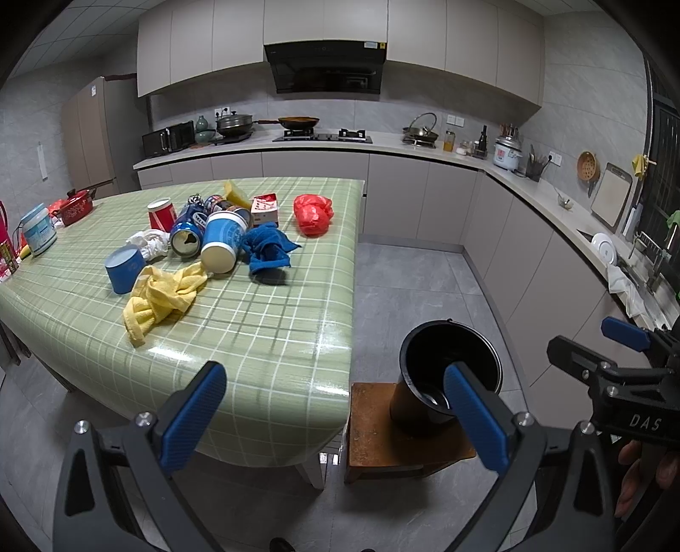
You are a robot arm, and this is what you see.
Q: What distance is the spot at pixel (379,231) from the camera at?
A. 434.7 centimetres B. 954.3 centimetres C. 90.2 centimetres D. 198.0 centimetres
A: D
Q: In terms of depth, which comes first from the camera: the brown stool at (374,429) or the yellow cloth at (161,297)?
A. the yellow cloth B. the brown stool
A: A
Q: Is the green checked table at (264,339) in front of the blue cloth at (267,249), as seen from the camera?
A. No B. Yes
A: B
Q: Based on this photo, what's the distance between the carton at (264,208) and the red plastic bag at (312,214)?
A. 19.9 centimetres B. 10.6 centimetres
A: B
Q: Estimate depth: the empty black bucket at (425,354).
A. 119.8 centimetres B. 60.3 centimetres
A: B
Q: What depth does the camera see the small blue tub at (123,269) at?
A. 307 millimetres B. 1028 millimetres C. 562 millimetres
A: A
